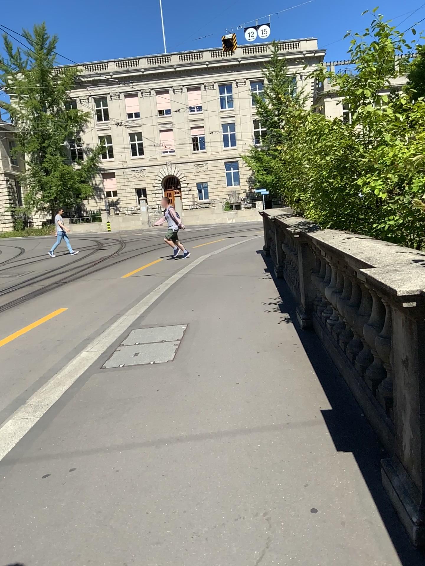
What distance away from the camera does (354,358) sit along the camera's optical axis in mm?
3211

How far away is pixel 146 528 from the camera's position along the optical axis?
215 centimetres

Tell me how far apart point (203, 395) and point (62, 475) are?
1.19 meters

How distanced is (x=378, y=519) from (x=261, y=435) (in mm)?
916

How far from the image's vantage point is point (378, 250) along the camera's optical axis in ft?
8.33

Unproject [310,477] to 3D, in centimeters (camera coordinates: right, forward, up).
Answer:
(48, 238, -99)

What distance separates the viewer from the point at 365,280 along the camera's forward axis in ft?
7.45

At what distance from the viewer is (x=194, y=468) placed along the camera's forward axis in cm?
258

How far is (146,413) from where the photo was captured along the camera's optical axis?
3361mm

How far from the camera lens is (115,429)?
3170 millimetres

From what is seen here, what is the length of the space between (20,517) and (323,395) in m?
2.02

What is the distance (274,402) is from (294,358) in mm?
987

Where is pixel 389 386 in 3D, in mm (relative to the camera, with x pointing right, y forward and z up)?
(976, 2623, -585)

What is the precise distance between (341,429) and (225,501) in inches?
35.3

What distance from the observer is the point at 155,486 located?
2.46 metres

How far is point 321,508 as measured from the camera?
214 centimetres

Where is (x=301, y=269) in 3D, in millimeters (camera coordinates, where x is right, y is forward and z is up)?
(922, 4980, 122)
